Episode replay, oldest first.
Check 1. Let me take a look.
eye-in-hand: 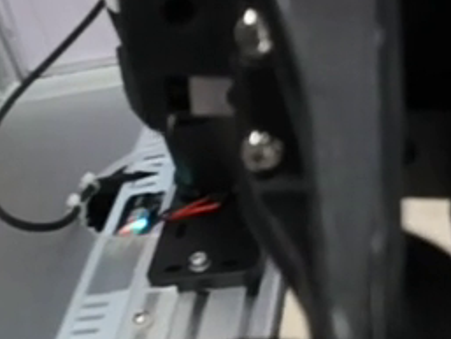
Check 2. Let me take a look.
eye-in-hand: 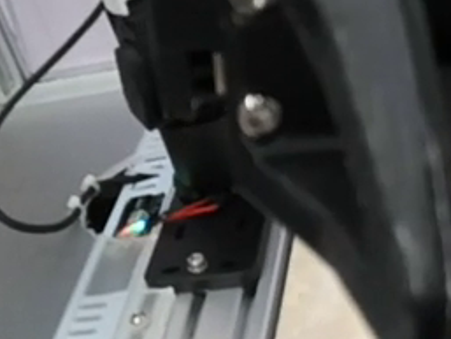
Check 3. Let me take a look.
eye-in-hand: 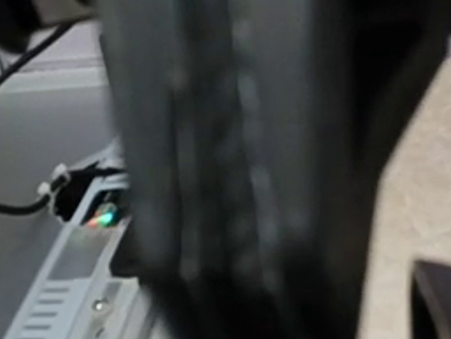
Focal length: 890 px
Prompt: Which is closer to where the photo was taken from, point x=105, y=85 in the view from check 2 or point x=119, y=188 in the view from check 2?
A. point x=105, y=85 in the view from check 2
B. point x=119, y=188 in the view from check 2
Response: B

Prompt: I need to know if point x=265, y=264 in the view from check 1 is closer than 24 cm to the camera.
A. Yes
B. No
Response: B

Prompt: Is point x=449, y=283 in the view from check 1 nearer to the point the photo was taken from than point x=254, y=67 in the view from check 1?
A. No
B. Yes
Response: B

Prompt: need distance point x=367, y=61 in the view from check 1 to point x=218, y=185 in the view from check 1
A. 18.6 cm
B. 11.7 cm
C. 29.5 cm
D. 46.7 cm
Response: D

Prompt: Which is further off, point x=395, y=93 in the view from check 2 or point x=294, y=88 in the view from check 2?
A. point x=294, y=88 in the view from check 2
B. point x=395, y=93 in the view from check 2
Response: A

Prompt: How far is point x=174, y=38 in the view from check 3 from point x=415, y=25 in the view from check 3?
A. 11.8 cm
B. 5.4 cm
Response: B

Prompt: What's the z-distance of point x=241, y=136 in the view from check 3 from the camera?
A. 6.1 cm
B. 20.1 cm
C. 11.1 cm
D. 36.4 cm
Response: A

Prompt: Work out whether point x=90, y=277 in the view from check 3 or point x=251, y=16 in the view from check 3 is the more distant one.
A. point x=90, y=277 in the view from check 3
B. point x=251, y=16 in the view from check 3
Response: A

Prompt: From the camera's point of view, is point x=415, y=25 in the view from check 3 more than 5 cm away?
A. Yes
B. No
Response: A

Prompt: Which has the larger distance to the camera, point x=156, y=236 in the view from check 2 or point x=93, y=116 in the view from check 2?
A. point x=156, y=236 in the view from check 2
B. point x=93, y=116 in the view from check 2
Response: B

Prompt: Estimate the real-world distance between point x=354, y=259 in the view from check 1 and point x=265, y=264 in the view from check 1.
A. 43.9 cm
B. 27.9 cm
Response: A

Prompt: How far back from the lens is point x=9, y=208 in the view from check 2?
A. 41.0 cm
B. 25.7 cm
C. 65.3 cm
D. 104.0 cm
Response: C

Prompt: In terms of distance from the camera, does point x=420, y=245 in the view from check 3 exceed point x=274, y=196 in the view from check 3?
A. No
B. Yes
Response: B

